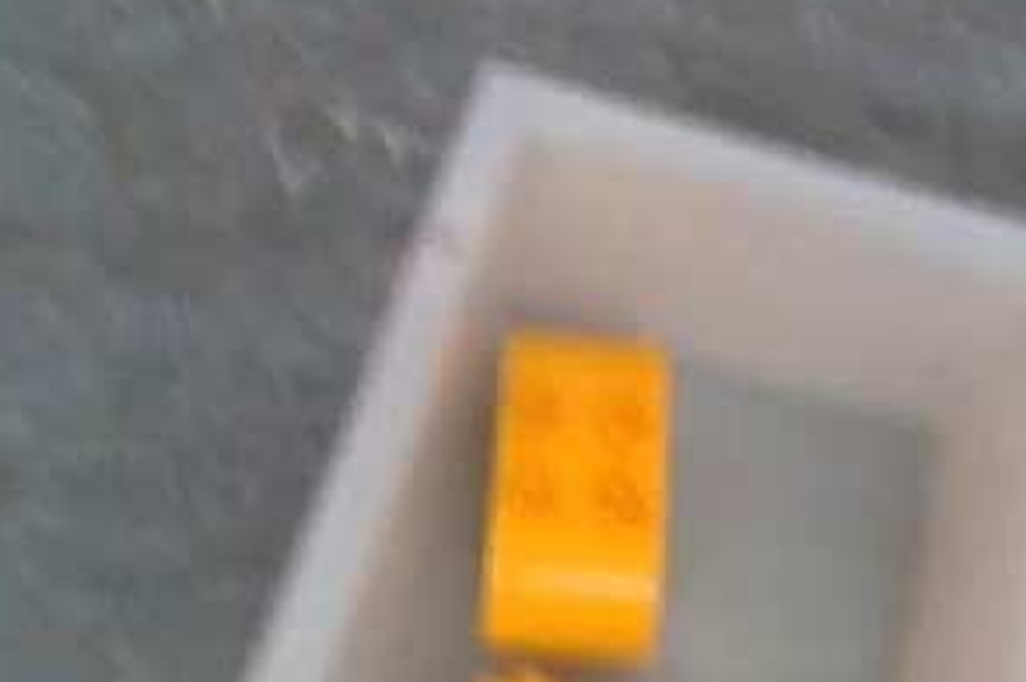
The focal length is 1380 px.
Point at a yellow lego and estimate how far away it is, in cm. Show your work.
Position in the image: (576, 494)
Endpoints: (567, 657), (593, 336)
Span in the image = sqrt((593 - 567)**2 + (657 - 336)**2) = 322 px
Real span ~ 6.0 cm
Distance from the camera = focal length * real span / span in the image = 1380 * 6.0 / 322 = 25.7 cm
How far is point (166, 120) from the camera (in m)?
0.32
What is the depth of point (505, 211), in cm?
24.1
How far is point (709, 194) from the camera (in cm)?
24.2
